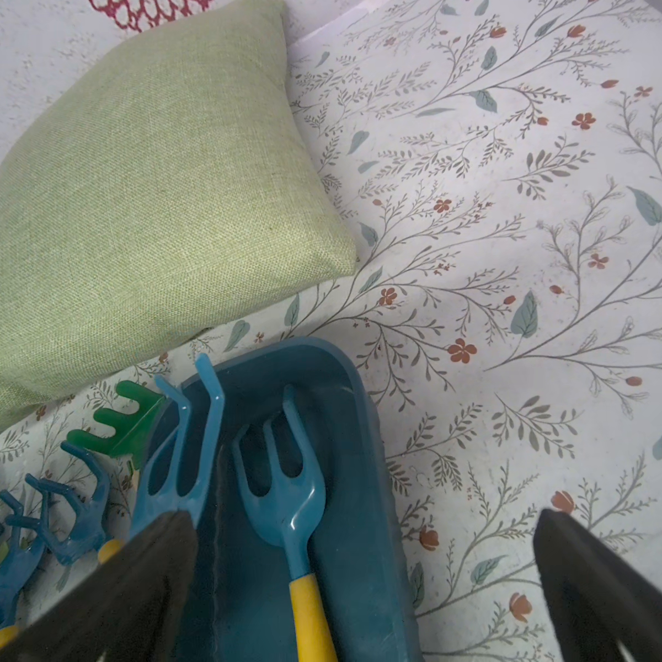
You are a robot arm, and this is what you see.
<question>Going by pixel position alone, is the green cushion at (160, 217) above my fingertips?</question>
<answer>yes</answer>
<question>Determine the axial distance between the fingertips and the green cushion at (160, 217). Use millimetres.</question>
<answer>206 millimetres</answer>
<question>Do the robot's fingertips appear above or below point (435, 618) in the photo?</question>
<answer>above</answer>
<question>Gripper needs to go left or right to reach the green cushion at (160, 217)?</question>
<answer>left</answer>
